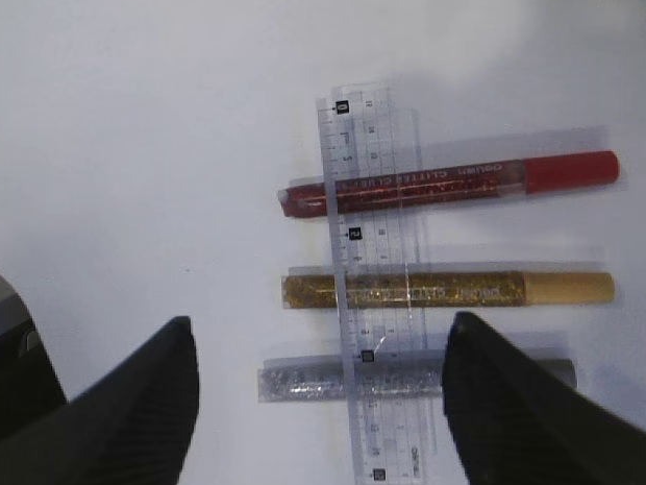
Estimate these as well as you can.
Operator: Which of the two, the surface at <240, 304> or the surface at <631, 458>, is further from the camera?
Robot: the surface at <240, 304>
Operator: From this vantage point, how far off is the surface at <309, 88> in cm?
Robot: about 21.6 centimeters
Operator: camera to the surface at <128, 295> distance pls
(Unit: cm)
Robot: about 24.6 centimeters
